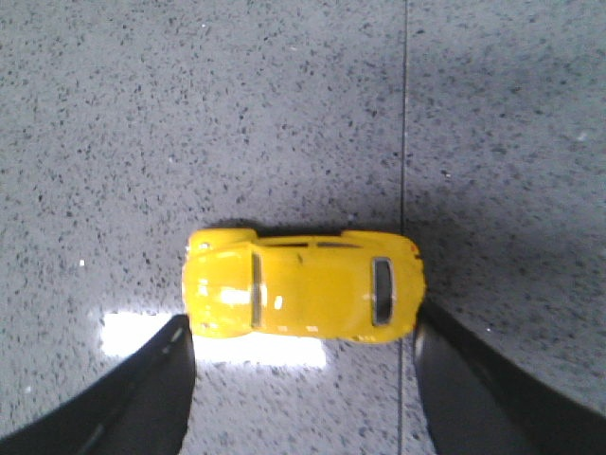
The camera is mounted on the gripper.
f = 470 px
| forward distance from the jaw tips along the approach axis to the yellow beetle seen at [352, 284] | 61 millimeters |
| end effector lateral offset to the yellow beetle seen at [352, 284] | Right by 17 millimeters |
